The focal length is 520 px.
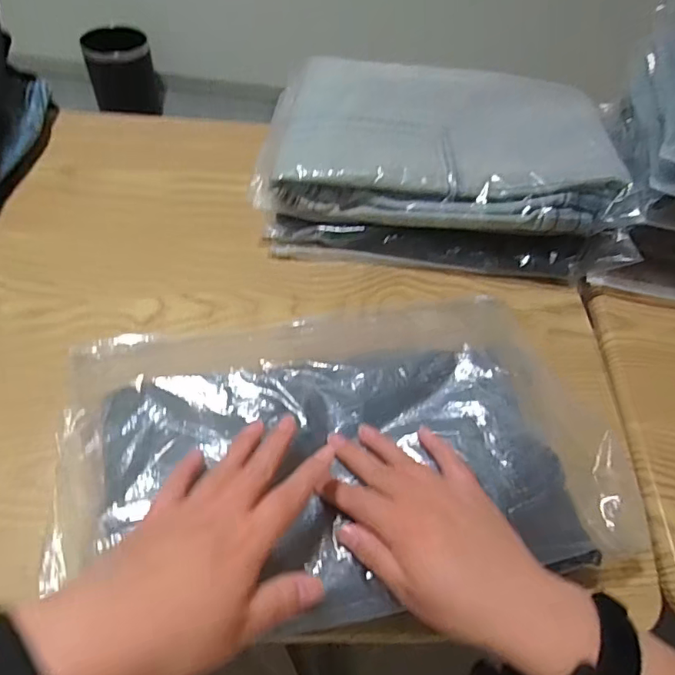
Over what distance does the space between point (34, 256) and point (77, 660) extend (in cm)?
44.4

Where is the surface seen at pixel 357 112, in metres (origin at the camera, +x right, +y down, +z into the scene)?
(0.022, -0.240, 0.553)

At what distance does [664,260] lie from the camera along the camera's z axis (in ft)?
1.712

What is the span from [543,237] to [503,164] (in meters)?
0.084

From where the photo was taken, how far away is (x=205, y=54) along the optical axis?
6.184ft

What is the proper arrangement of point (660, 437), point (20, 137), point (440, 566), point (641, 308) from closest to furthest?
point (440, 566), point (660, 437), point (641, 308), point (20, 137)

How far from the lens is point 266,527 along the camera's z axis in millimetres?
271

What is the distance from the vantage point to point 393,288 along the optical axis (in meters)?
0.526

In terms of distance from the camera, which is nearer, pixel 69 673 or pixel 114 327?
pixel 69 673

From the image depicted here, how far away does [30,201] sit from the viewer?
1.856ft

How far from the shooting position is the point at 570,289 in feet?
1.791

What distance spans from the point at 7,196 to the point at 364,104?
39.7 centimetres

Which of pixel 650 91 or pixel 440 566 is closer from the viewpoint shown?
pixel 440 566

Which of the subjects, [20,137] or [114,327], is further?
[20,137]

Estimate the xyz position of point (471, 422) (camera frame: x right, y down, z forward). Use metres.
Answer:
(0.096, 0.061, 0.372)

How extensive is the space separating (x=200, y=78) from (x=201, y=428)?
1943 millimetres

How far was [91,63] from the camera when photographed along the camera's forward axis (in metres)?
1.845

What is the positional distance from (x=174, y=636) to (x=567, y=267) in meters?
0.484

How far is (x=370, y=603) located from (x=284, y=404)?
140 millimetres

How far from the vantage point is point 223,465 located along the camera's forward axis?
12.47 inches

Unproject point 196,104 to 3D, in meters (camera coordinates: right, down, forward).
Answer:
(-0.546, -0.903, 2.007)

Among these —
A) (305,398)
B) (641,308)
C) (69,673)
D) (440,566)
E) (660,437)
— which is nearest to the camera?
(69,673)

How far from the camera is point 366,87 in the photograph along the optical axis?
0.580 meters
